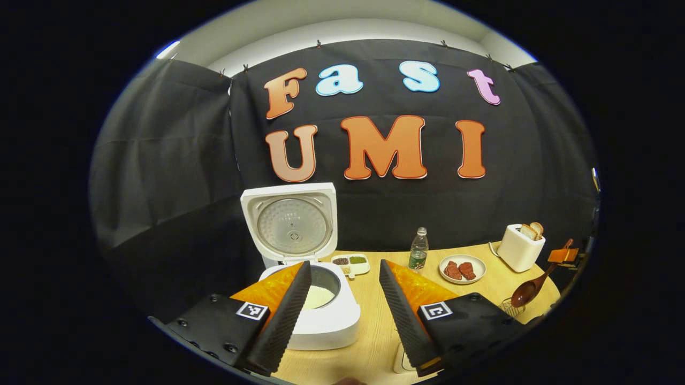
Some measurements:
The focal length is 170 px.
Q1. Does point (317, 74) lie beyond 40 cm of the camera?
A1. yes

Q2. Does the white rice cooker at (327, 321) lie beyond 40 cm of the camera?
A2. no

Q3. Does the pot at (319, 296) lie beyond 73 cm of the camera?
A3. no

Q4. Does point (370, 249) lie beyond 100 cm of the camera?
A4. no

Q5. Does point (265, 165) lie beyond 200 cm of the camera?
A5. no

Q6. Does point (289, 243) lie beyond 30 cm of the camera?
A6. yes

